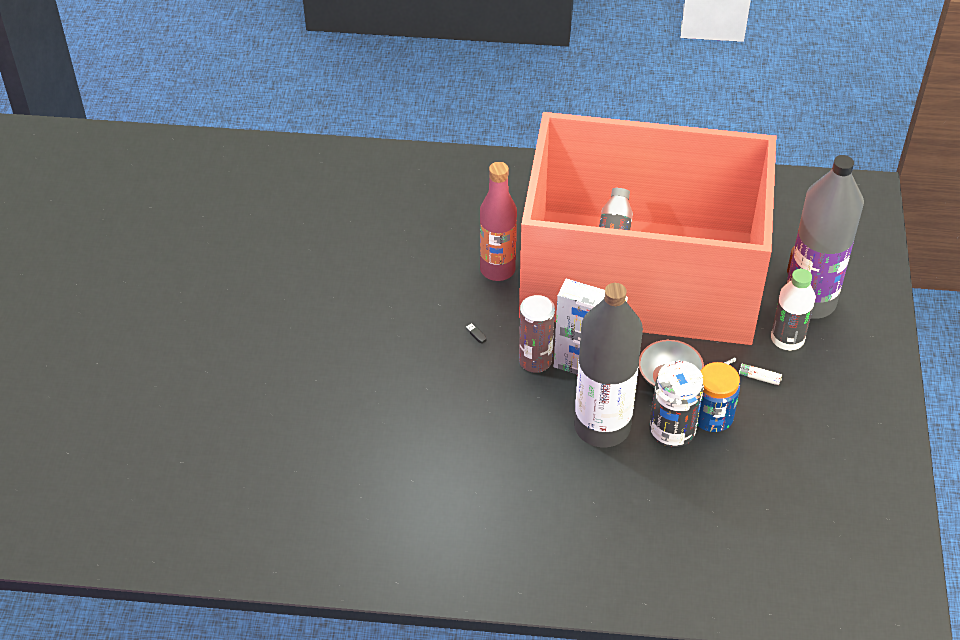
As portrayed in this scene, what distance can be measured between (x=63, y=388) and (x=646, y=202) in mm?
1011

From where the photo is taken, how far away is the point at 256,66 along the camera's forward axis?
14.216 ft

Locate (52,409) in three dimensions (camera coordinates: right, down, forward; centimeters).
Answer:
(-66.8, 14.0, 239.3)

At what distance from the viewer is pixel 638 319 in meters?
2.189

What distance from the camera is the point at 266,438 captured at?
2.356 meters

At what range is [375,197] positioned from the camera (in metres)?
2.697

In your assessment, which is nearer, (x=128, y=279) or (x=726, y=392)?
(x=726, y=392)

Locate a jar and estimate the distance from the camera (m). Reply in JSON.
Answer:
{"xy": [676, 404], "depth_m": 2.256}

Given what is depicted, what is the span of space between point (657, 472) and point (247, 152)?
98.4 cm

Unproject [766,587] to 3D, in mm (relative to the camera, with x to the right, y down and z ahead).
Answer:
(408, 381, 2183)

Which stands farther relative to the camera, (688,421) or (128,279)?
(128,279)

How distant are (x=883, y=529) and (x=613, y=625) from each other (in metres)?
0.434

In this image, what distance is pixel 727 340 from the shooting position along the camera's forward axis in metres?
2.476

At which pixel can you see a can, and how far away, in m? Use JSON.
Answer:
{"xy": [536, 333], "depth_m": 2.360}

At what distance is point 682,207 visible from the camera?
261.2cm

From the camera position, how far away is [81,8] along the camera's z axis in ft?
14.780

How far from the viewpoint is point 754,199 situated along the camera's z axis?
2.572m

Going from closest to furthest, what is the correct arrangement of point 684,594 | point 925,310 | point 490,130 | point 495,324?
point 684,594
point 495,324
point 925,310
point 490,130

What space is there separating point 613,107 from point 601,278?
6.194ft
